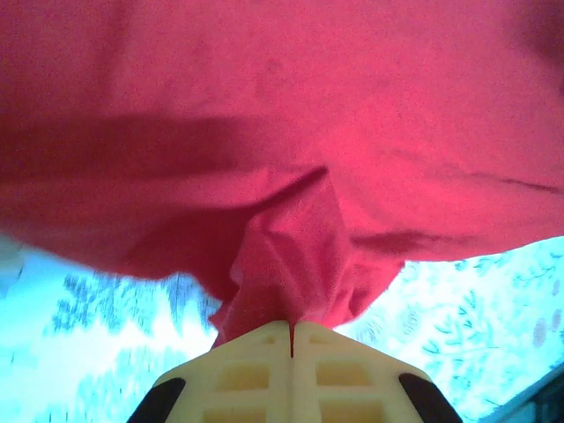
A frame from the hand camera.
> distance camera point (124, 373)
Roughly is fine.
143 mm.
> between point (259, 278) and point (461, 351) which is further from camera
Point (461, 351).
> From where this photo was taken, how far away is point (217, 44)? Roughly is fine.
154 mm.
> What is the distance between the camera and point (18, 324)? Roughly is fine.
123 mm.
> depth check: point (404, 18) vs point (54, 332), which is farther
Point (404, 18).
